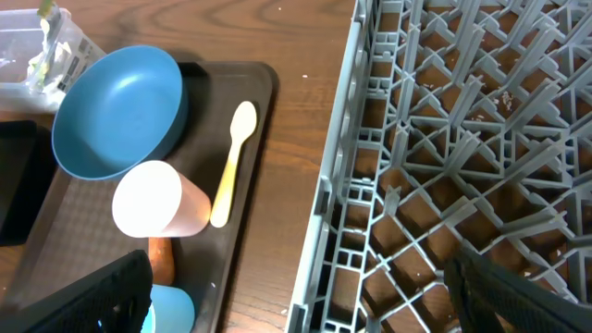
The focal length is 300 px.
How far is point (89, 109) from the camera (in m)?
0.44
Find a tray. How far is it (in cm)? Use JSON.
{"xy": [77, 240], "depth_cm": 39.5}
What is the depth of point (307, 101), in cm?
38.5
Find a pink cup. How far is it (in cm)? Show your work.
Position in the image: (161, 207)
Edge pixels: (113, 199), (208, 199)
Size in pixels = 208 − 113 = 95 px
Actual size ≈ 9.6 cm
Depth = focal length × actual size / size in pixels = 300 × 9.6 / 95 = 30.3 cm
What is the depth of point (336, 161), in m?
0.26
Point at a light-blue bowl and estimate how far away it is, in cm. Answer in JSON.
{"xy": [122, 114], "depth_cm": 45.0}
